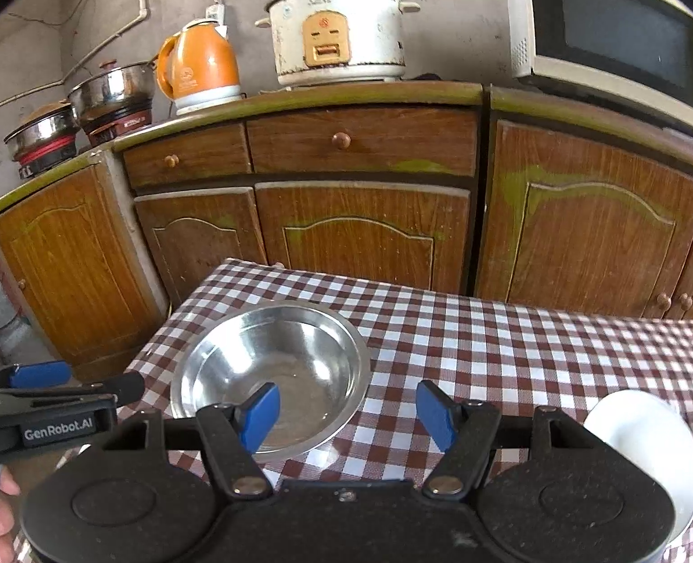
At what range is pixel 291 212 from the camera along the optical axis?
1.877 feet

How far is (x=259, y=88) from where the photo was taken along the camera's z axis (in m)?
0.918

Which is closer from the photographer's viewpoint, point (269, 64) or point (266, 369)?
point (266, 369)

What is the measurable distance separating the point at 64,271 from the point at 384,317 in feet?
2.766

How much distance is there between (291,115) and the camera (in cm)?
47.3

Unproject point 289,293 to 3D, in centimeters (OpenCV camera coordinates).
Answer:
(-7.3, 1.6, 43.0)

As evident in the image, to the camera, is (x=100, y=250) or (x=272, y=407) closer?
(x=272, y=407)

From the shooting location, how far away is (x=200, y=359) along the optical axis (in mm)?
282

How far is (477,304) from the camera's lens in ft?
1.303

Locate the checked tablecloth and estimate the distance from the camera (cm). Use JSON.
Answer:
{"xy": [502, 343], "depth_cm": 32.4}

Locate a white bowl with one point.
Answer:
[651, 447]

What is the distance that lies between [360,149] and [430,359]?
322 millimetres

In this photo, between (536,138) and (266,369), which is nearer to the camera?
(266,369)

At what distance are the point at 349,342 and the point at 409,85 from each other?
1.160 feet

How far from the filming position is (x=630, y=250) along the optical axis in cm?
37.3

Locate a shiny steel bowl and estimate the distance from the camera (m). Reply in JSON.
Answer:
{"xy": [274, 365], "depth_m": 0.315}

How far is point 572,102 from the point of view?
31.9 centimetres

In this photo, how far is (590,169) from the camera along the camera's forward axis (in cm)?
35.0

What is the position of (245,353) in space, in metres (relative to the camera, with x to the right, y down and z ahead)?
(-0.098, 0.069, 0.308)

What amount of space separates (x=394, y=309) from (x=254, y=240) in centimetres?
35.0
